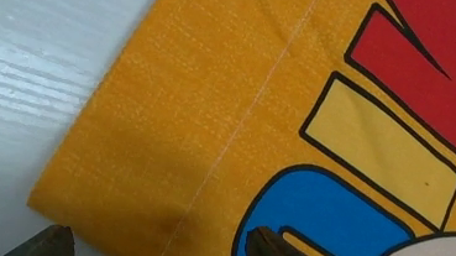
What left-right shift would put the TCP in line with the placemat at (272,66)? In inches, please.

Probably 1.6 inches right.

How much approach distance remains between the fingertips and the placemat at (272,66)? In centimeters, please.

6.1 centimeters ahead.

